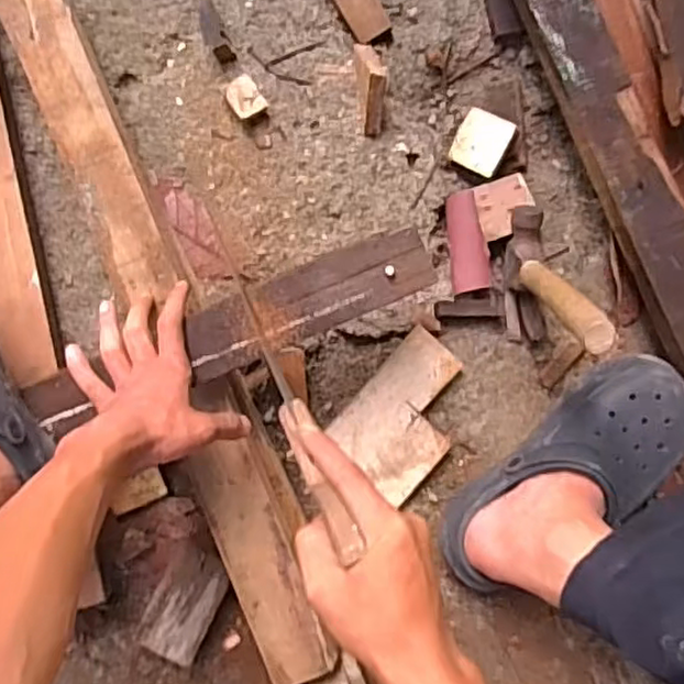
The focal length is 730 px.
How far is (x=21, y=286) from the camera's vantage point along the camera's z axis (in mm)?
642

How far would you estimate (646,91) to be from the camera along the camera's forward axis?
0.707 metres

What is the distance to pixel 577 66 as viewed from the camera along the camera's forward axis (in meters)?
0.676

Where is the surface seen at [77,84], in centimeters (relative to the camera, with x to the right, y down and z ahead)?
(-22.8, -22.2, 59.9)

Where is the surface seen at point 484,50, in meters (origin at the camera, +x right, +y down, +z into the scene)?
(0.147, -0.304, 0.748)

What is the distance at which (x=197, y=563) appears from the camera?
27.31 inches

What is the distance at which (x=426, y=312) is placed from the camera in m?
0.724

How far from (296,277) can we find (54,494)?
0.837ft

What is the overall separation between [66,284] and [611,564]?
530 millimetres

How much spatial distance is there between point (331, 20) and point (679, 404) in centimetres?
49.8

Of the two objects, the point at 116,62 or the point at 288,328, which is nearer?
the point at 288,328

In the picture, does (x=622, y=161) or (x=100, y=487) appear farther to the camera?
(x=622, y=161)

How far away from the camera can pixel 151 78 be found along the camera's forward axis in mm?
691

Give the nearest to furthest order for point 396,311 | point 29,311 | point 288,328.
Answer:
point 288,328
point 29,311
point 396,311

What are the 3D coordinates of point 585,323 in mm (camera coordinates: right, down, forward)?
(184, -15, 566)

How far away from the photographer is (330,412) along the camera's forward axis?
73.7cm

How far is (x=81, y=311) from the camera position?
26.96 inches

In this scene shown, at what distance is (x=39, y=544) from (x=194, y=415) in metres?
0.186

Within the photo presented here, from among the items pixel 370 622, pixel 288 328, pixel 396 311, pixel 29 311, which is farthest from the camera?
pixel 396 311

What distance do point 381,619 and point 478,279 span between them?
1.274 ft

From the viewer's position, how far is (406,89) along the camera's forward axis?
74.2cm

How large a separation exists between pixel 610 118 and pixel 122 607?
2.162ft

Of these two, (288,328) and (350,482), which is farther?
(288,328)
